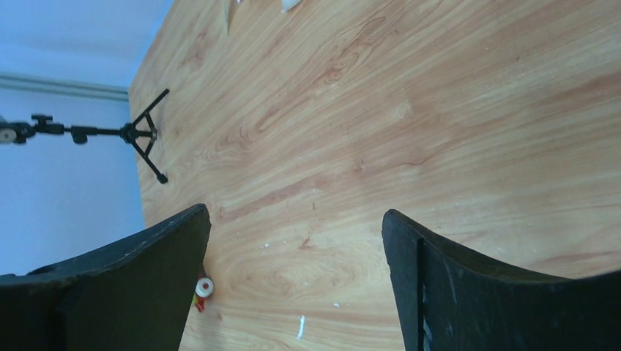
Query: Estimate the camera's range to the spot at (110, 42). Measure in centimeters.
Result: around 68.5 centimeters
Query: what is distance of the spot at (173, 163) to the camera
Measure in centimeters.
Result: around 62.8 centimeters
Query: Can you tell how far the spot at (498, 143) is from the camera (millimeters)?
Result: around 207 millimeters
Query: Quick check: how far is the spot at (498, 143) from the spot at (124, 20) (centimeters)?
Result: around 72.1 centimeters
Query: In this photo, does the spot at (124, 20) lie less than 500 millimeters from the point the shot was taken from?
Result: no
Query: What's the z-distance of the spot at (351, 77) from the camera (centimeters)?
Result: around 29.6 centimeters
